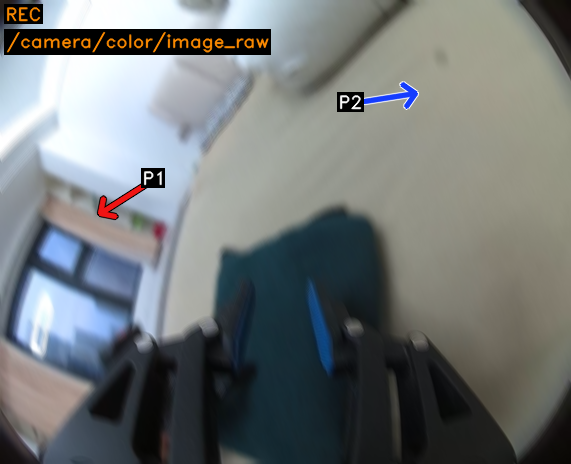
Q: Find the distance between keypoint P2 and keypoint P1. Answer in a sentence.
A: The distance of keypoint P2 from keypoint P1 is about 2.80 meters.
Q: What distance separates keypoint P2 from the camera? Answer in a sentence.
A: Keypoint P2 has a depth from the camera of 0.17 meters.
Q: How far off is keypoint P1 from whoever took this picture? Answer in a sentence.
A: Keypoint P1 is at a depth of 1.90 meters.
